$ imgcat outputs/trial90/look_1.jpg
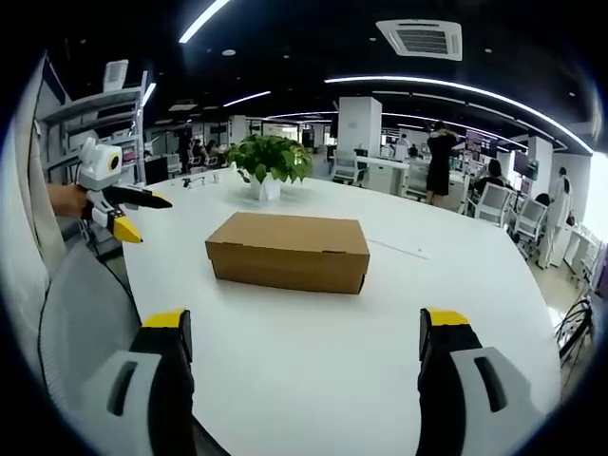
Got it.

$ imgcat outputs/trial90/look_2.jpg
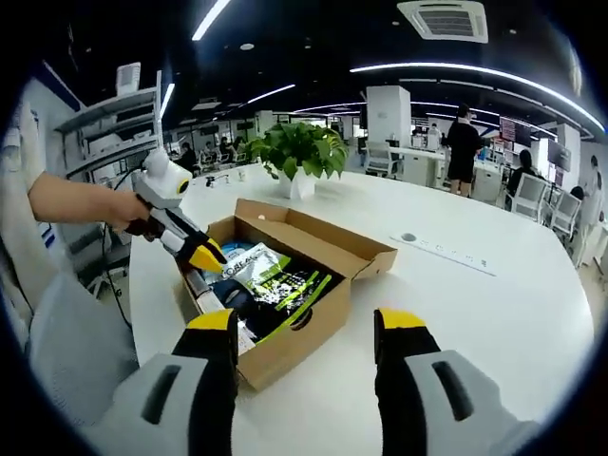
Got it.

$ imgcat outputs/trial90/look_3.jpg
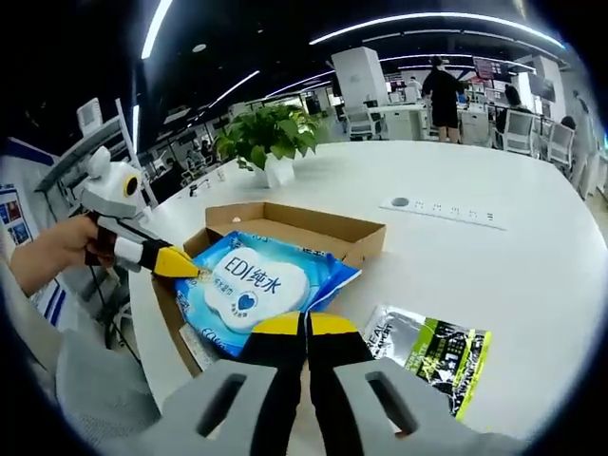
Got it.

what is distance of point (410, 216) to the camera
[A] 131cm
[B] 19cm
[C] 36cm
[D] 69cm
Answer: [C] 36cm
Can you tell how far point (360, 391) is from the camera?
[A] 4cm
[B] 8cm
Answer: [A] 4cm
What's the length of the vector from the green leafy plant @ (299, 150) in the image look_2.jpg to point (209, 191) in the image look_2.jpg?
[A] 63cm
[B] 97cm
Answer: [A] 63cm
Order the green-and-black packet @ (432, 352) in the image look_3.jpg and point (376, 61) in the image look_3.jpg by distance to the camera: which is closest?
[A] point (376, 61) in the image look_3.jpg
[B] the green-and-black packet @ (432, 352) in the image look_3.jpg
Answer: [B] the green-and-black packet @ (432, 352) in the image look_3.jpg
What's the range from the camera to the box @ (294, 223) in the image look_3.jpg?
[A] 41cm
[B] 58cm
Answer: [A] 41cm
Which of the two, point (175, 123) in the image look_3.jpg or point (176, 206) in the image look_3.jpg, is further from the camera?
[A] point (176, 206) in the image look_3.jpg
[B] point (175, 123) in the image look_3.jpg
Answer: [B] point (175, 123) in the image look_3.jpg
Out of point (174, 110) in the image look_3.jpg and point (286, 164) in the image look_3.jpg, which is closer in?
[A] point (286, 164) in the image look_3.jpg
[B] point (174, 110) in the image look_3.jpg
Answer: [A] point (286, 164) in the image look_3.jpg
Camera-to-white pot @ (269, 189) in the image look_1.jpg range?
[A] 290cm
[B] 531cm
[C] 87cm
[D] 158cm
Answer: [C] 87cm
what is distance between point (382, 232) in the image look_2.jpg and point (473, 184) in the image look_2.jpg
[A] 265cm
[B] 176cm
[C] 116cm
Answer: [A] 265cm
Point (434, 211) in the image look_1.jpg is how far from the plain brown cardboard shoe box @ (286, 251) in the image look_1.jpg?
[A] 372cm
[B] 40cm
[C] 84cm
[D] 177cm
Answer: [C] 84cm
